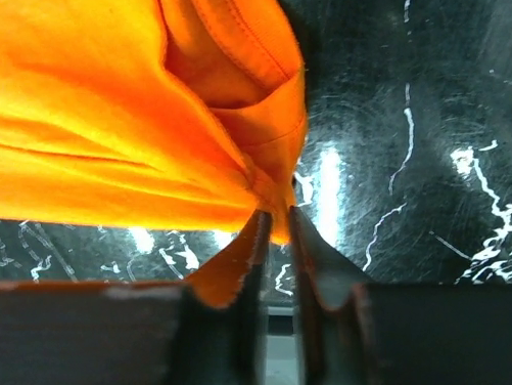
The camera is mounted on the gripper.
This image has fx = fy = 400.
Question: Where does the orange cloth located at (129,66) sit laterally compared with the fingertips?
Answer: 4.9 centimetres left.

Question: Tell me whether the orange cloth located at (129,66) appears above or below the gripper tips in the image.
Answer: Above.

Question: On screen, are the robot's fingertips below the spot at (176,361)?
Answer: No.

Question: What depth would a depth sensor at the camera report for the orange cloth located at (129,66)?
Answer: 13.2 centimetres.

